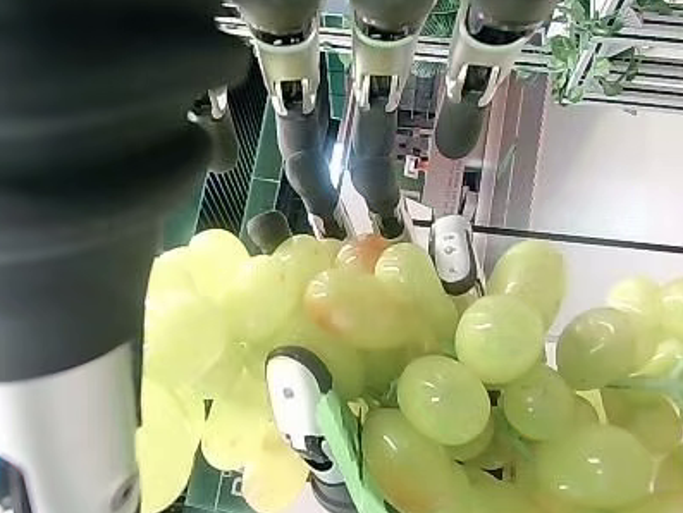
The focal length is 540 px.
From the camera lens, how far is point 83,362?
62 millimetres

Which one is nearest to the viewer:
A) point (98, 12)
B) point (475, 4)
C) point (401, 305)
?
point (98, 12)

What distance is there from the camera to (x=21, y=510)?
0.068 m

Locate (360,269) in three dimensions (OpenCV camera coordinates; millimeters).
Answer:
(5, 4, 158)

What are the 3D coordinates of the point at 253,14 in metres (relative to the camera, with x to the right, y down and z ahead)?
(-0.016, -0.044, 0.103)

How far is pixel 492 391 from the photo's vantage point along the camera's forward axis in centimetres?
15.1

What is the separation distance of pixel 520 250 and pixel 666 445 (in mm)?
65

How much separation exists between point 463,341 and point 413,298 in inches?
0.73

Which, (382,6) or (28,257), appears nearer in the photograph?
(28,257)

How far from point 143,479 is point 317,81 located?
11.4 centimetres

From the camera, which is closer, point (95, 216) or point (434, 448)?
point (95, 216)

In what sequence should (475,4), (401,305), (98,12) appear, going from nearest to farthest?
(98,12)
(475,4)
(401,305)

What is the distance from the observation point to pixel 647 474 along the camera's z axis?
5.65 inches

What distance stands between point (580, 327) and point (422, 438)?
62 millimetres

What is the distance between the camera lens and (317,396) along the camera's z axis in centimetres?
13.5

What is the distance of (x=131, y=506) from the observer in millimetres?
78

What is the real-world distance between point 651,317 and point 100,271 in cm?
16.0

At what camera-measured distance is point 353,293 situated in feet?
0.490

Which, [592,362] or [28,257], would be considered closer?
[28,257]

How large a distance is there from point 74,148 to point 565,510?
0.496ft

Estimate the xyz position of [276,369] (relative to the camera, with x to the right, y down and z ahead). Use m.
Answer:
(-0.017, 0.029, 0.137)

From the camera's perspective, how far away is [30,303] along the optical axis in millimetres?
55

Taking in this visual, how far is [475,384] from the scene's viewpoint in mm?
142
